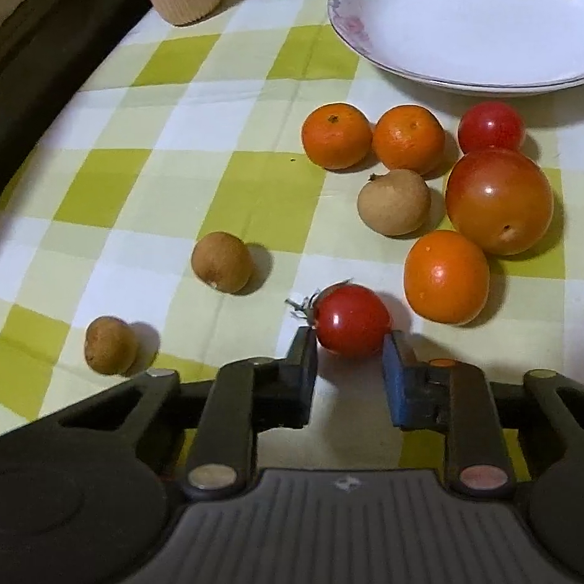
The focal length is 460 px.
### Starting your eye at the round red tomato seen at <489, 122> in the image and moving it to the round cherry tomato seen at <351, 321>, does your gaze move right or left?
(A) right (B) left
(B) left

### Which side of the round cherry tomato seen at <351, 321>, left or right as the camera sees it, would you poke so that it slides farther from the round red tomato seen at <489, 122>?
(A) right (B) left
(A) right

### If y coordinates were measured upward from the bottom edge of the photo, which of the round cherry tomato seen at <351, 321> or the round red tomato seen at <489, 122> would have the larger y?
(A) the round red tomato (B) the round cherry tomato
(A) the round red tomato

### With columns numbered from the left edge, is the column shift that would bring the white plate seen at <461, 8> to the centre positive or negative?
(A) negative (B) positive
(A) negative

